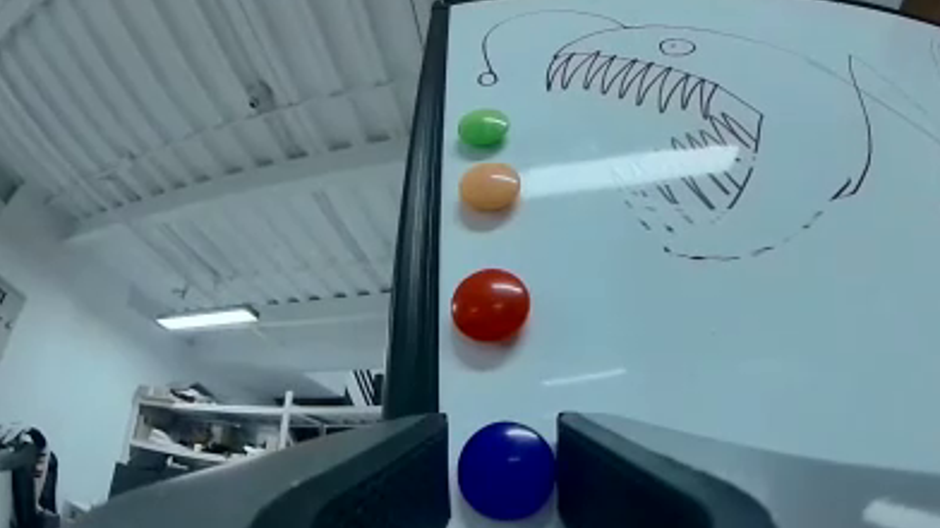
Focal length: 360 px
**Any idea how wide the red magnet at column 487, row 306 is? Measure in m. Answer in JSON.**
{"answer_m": 0.028}

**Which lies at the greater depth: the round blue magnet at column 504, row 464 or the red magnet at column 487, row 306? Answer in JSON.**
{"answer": "red magnet"}

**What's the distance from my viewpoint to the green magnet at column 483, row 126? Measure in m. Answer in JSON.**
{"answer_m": 0.198}

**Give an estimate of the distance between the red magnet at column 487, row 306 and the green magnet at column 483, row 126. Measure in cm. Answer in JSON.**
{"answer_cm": 11.2}

